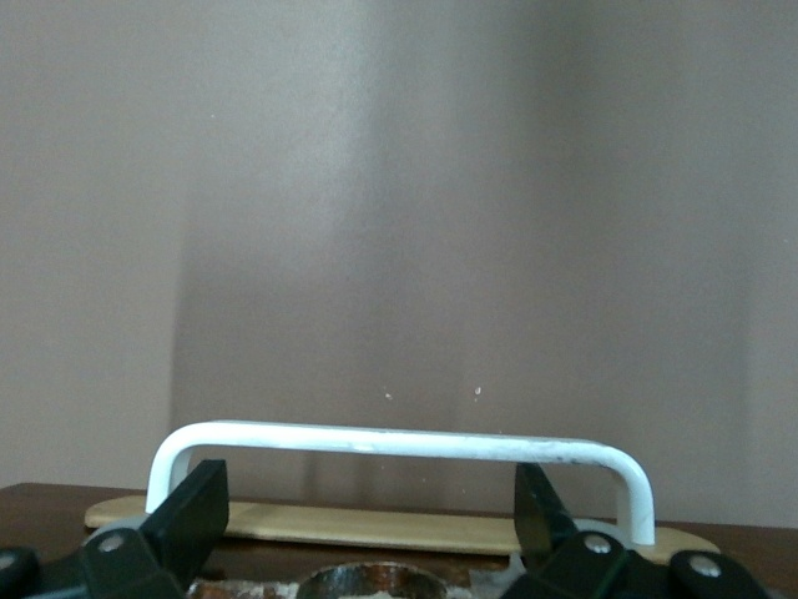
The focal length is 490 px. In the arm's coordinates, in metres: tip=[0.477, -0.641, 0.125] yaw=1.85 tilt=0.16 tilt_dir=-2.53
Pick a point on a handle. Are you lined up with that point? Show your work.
Handle: pixel (399, 441)
Spot straight below the gripper: (398, 419)
Gap right in the picture ≈ 0.010 m
Gap up in the picture ≈ 0.018 m, ignoring height (the point only appears below the landing spot because of the viewpoint)
Picture right, in the arm's axes = (cos(yaw), sin(yaw)) = (cos(1.85), sin(1.85)) = (-0.276, 0.961)
Picture up, in the arm's axes = (-sin(yaw), cos(yaw)) = (-0.961, -0.276)
Move = gap right × picture right + gap up × picture up = 0.010 × (-0.276, 0.961) + 0.018 × (-0.961, -0.276) = (-0.020, 0.005) m
Goal = tip + move = (0.477, -0.641) + (-0.020, 0.005) = (0.457, -0.636) m
Length of the move = √((-0.020)² + 0.005²) = 0.021 m
Lined up (within 0.02 m)? 0.021 ≥ 0.02, so no
